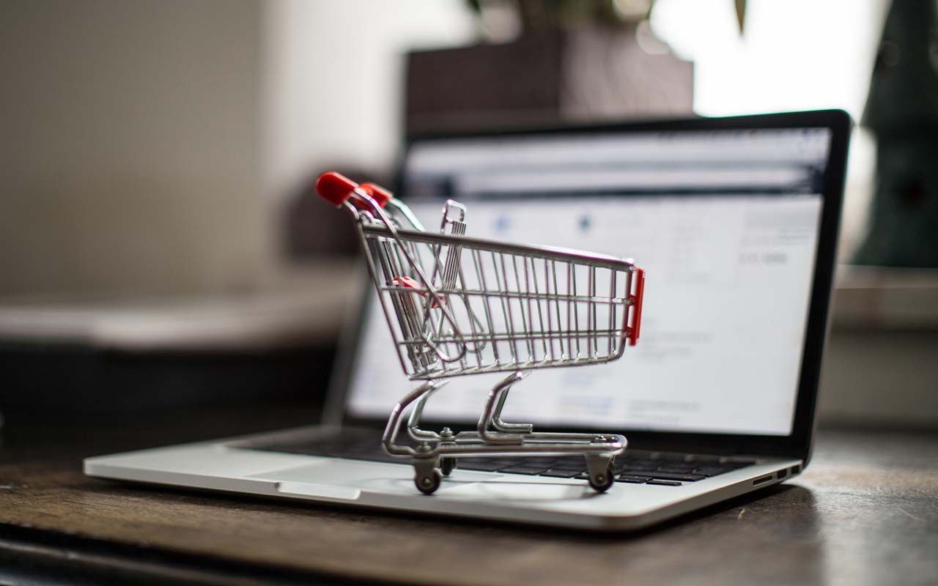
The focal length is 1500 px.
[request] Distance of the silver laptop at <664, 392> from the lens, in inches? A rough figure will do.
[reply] 32 inches
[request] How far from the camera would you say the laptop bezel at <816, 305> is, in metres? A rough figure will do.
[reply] 0.79 metres
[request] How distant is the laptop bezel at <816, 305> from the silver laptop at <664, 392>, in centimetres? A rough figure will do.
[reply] 9 centimetres
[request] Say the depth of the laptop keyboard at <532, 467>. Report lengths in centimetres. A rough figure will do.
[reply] 71 centimetres
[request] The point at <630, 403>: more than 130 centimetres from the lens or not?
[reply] No
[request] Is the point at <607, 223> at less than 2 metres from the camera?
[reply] Yes
